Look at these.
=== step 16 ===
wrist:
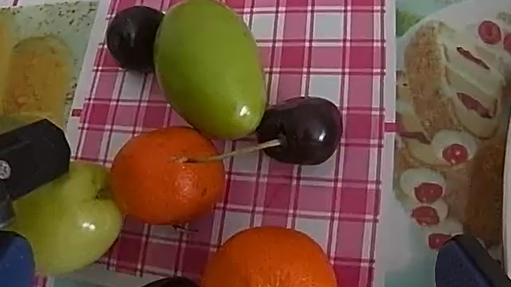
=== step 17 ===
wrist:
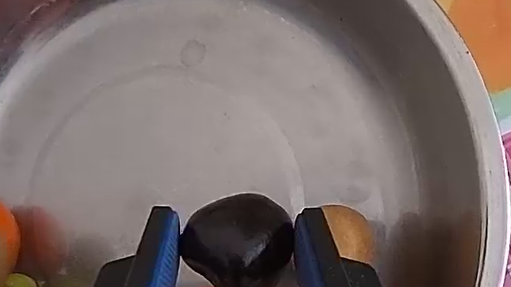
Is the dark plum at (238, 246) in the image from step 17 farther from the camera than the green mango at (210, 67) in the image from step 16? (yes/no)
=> No.
